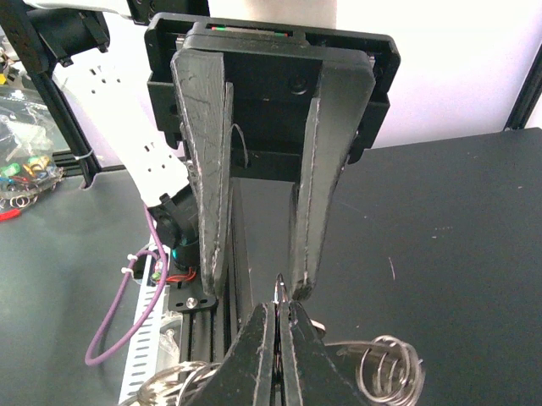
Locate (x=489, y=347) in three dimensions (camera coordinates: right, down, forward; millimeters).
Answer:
(275, 178, 406)

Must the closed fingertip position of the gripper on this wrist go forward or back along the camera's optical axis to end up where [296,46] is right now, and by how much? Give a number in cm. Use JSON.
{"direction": "forward", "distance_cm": 2.8}

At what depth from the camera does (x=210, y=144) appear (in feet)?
0.346

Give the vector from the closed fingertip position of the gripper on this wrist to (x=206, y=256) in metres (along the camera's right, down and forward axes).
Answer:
(-0.021, -0.018, 0.001)

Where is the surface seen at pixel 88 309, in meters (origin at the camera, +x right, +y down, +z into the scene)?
(-0.268, 0.159, 0.492)

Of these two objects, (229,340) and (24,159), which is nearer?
(229,340)

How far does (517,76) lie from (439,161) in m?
0.287

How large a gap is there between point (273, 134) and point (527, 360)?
1.462 ft

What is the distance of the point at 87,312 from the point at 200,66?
49.6 cm

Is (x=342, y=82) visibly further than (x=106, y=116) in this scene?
No

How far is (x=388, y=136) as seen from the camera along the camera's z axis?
80.6 cm

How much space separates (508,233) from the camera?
21.18 inches

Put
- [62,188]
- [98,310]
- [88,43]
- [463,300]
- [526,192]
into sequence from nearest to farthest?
[88,43] → [463,300] → [98,310] → [526,192] → [62,188]

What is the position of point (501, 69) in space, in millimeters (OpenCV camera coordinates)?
(516, -296, 722)

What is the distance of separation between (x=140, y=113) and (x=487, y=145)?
0.719m

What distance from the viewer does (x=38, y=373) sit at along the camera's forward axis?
427mm

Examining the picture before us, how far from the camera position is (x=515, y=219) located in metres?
0.559

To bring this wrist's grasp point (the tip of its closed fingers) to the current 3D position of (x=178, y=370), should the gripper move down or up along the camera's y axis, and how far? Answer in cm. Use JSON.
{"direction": "down", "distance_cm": 16.9}

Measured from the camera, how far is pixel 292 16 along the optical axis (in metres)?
0.152

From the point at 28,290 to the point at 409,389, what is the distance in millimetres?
572

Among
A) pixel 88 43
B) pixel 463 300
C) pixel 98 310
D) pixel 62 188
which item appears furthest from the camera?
pixel 62 188

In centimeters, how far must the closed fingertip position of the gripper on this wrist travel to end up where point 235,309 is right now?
40.6

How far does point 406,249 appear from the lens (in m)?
0.530

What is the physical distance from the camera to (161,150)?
16.73 inches

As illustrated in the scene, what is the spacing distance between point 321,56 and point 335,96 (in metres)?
0.019

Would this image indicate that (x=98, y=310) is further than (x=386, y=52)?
Yes

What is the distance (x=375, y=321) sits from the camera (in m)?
0.444
